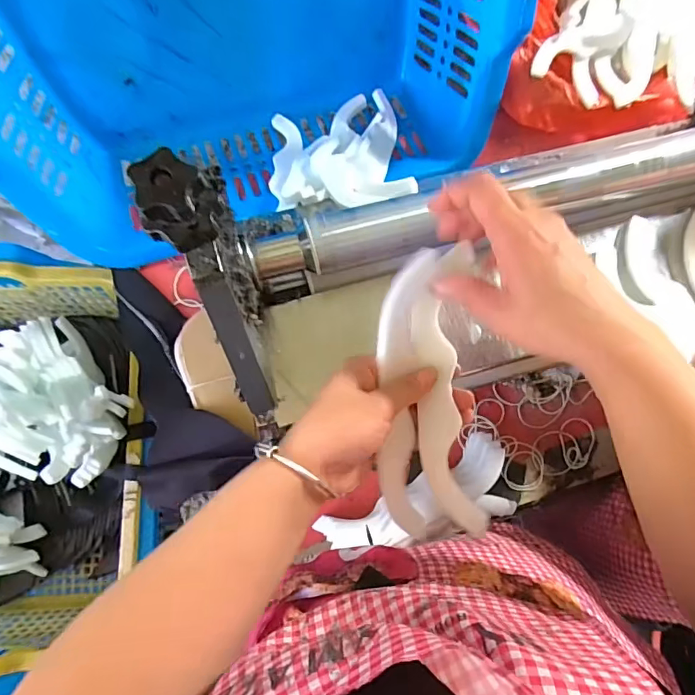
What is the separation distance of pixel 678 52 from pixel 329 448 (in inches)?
25.04

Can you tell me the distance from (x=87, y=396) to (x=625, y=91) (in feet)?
2.303

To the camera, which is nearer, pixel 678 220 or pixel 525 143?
pixel 678 220

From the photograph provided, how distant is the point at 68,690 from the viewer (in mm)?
244

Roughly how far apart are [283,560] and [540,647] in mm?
167

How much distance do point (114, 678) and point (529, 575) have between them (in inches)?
11.22

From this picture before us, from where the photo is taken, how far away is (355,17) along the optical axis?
0.664 metres

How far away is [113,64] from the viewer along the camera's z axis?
24.75 inches

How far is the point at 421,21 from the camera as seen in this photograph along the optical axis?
659mm

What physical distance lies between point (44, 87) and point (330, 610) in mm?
635

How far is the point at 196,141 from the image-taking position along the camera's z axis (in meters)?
0.696

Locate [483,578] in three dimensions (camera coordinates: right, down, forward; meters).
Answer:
(0.103, 0.174, 0.334)

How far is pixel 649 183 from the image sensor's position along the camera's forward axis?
41.4cm

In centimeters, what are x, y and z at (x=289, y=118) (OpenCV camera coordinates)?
(-6.6, -28.6, 70.9)

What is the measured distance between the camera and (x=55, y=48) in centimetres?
61.5

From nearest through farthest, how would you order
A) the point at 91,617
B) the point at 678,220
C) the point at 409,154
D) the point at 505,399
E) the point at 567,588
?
the point at 91,617 → the point at 567,588 → the point at 678,220 → the point at 505,399 → the point at 409,154

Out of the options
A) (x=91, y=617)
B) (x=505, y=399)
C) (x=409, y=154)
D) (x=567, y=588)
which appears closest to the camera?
(x=91, y=617)

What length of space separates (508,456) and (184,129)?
0.567 metres

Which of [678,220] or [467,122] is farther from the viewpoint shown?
[467,122]

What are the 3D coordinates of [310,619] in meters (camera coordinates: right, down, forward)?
(-0.021, 0.163, 0.273)

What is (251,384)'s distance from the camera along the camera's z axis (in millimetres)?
380

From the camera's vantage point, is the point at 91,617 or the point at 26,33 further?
the point at 26,33

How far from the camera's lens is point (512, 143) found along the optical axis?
67.9 centimetres
